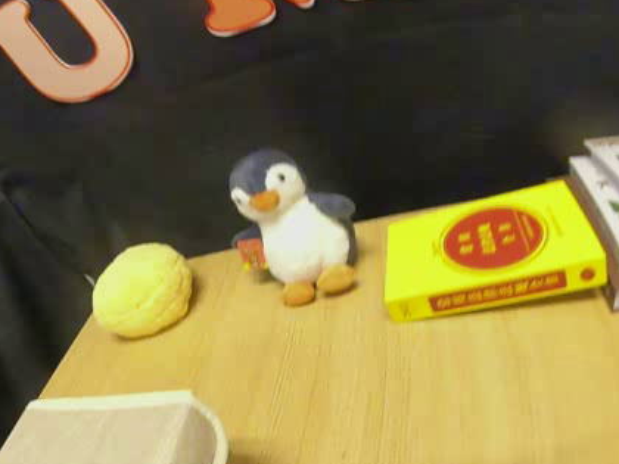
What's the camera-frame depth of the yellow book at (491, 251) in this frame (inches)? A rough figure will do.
around 22 inches

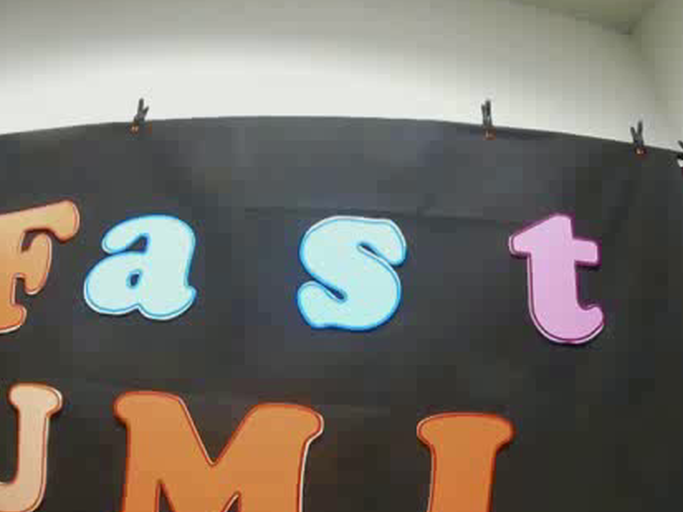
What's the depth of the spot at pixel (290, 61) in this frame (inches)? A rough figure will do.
around 78 inches

